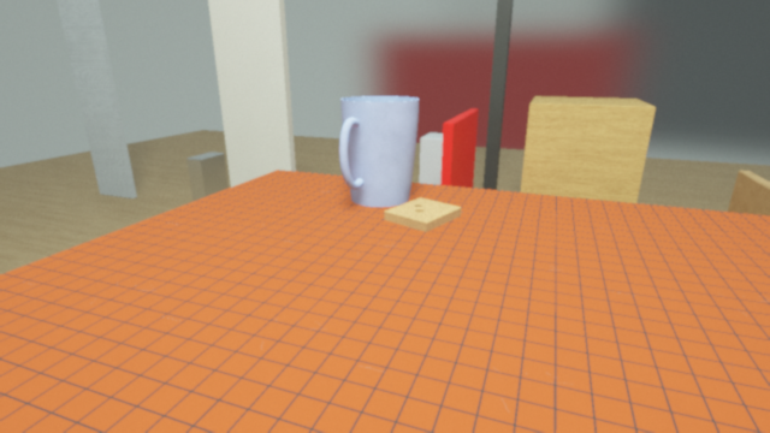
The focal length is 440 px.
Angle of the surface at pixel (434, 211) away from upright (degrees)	89
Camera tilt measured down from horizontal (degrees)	19
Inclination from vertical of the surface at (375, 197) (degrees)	7
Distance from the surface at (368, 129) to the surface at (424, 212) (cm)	11.7
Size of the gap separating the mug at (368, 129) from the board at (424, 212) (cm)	2.0
